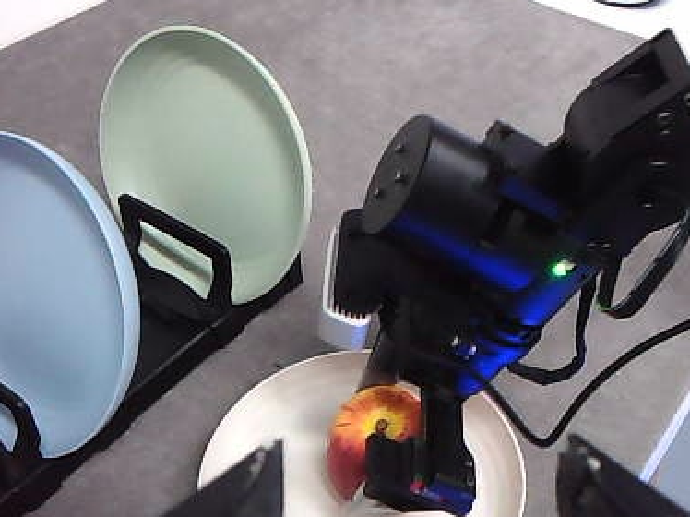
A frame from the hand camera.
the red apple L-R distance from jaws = left by 2.2 cm
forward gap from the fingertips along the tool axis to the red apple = 32.5 cm
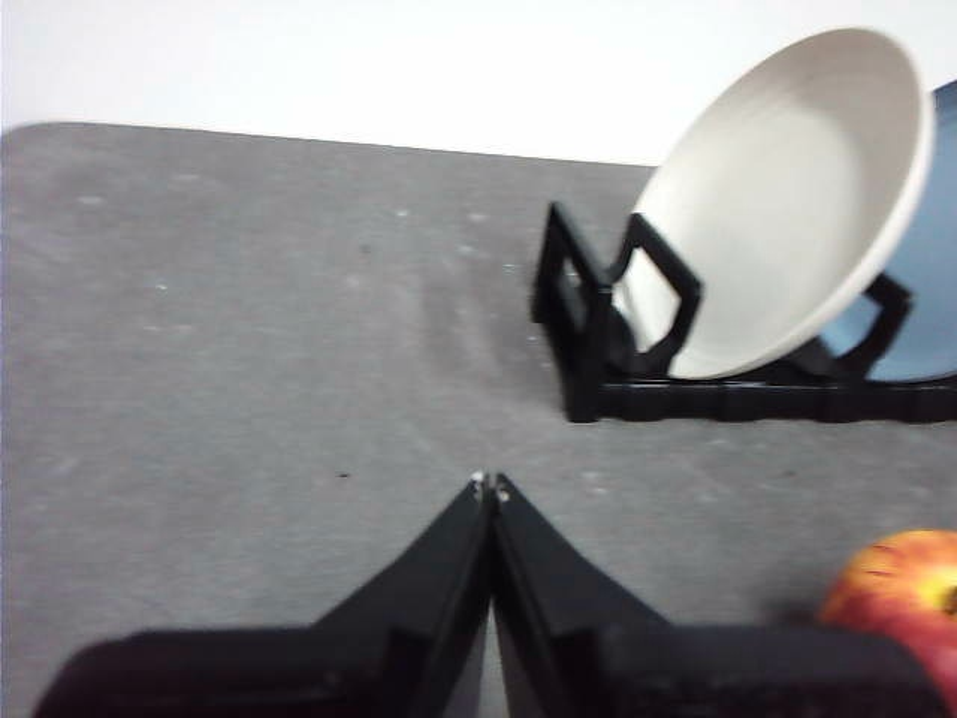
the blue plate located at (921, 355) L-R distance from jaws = right by 23.7 cm
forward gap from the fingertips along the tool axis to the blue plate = 23.7 cm
